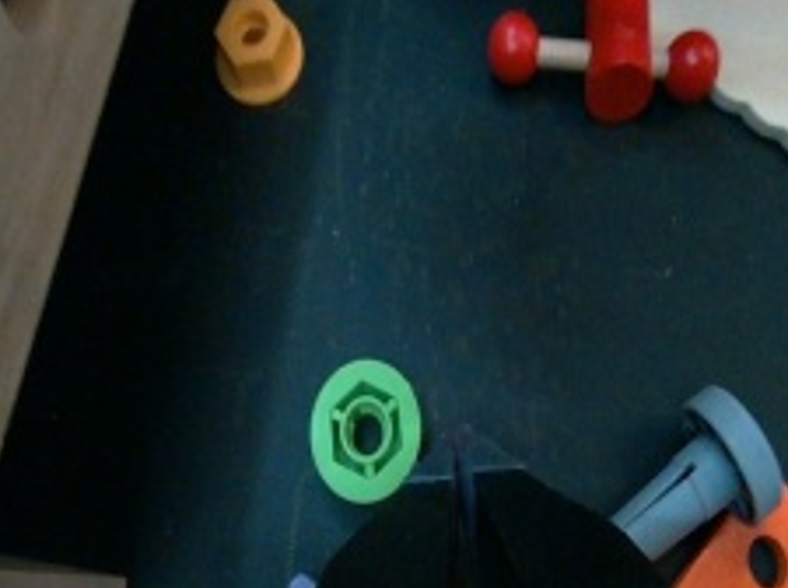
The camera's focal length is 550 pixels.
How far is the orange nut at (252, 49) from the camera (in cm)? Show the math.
Real size: about 3.1 cm
Endpoints: (218, 49), (302, 49)
Size in pixels = 302 - 218 = 84 px
Distance = focal length * real size / size in pixels = 550 * 3.1 / 84 = 20.3 cm
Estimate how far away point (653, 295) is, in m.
0.197
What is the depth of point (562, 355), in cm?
19.1
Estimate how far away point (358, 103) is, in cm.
21.5
